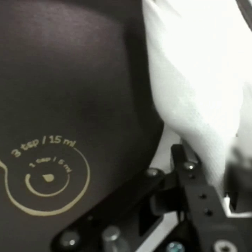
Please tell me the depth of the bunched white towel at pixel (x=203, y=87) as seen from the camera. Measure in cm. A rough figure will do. 13 cm.
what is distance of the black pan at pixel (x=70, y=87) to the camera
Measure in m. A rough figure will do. The black pan at pixel (x=70, y=87) sits about 0.18 m away.
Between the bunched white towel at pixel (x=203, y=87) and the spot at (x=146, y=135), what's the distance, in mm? roughly 78 mm
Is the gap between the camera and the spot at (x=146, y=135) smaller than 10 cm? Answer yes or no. No.
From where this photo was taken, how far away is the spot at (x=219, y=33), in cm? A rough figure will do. Estimated at 13 cm.
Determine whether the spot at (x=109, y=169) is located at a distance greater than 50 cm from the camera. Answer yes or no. No.
